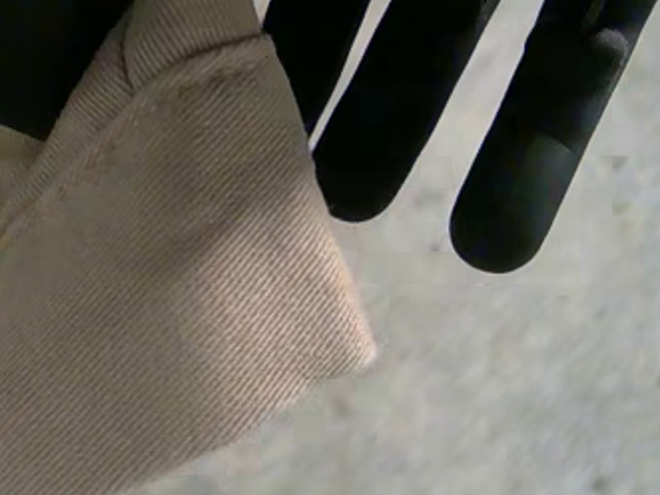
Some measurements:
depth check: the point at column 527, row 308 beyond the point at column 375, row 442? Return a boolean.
True
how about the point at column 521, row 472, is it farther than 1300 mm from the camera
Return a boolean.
False
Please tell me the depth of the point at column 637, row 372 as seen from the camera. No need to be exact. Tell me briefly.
The estimated depth of the point at column 637, row 372 from the camera is 707 mm.
